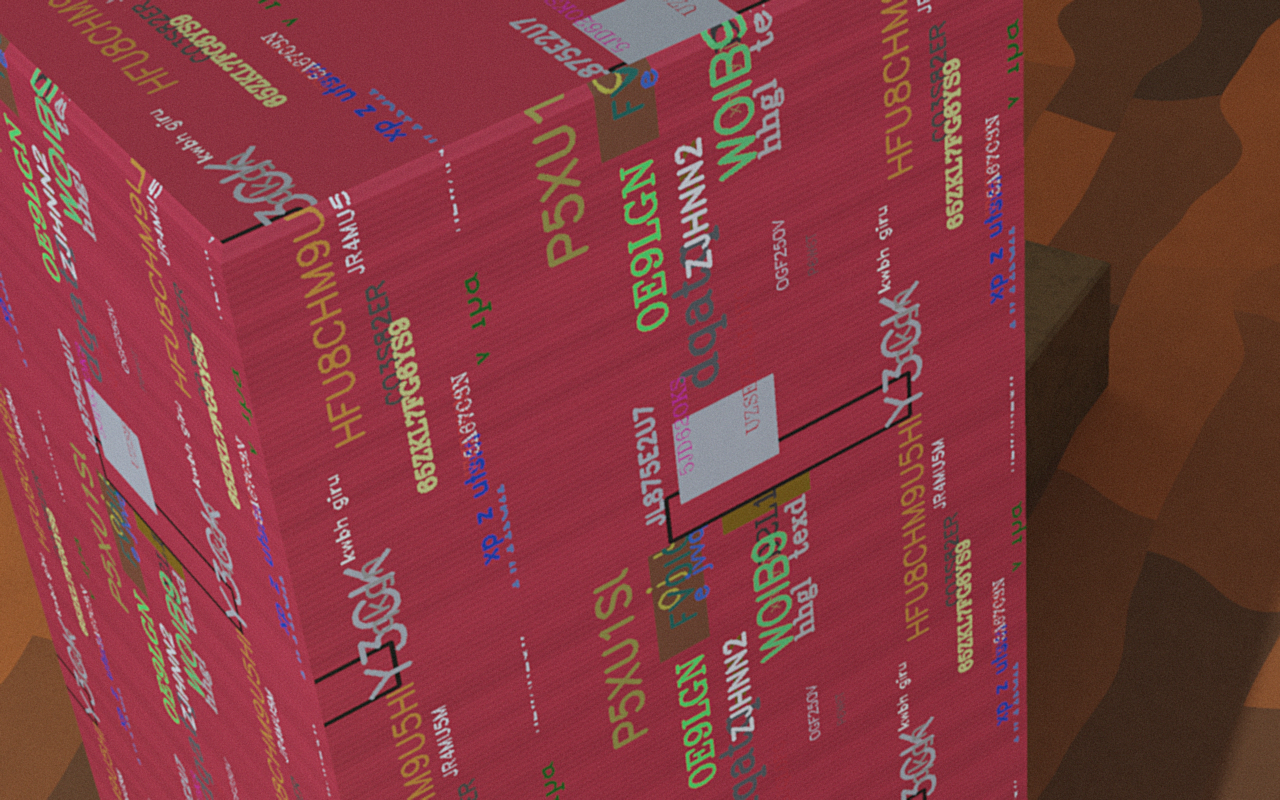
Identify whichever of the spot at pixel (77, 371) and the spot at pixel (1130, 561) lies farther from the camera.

spot at pixel (1130, 561)

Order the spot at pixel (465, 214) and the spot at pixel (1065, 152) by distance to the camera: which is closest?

spot at pixel (465, 214)

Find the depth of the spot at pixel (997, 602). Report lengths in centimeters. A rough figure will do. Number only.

26

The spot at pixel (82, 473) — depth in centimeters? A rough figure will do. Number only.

25

